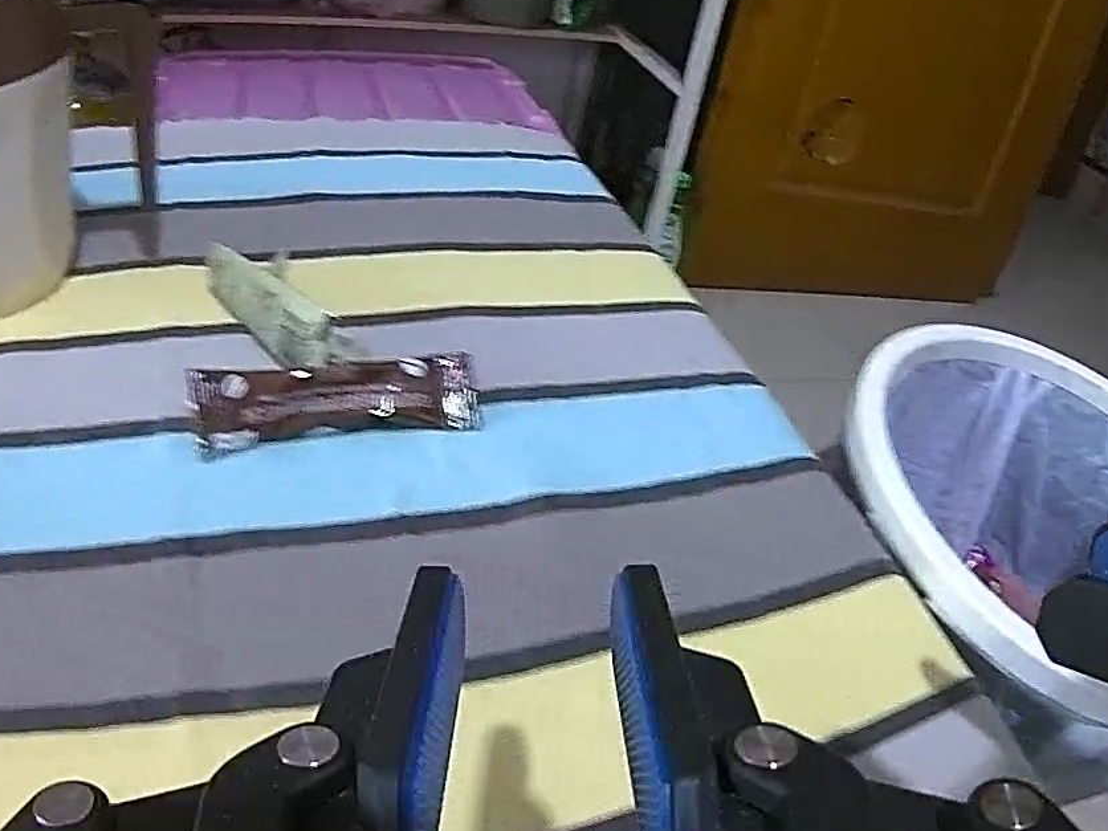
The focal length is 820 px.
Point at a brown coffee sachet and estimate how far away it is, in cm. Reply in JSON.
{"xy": [240, 410], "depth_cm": 24.1}
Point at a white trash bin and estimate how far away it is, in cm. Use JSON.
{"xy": [992, 440], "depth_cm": 41.1}
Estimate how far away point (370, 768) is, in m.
0.08
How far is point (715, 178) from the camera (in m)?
1.27
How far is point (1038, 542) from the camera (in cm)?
42.4
